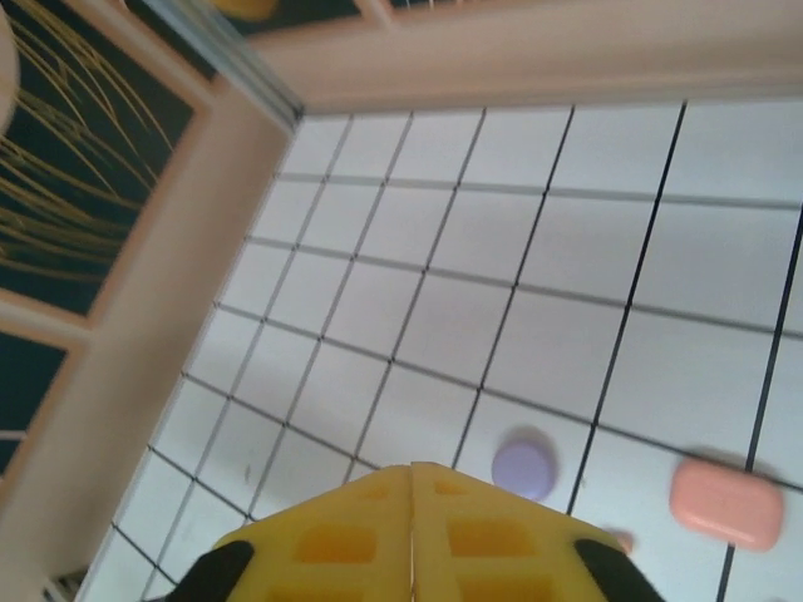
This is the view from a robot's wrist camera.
Query: With pixel columns counted from the left edge, is the centre column minus the salmon-pink charging case near (x=734, y=507)'s column positive or negative?
Options: positive | negative
Result: negative
Query: If the camera had to dodge the salmon-pink charging case near (x=734, y=507), which way should it dodge, left or right?
Options: right | left
Result: left
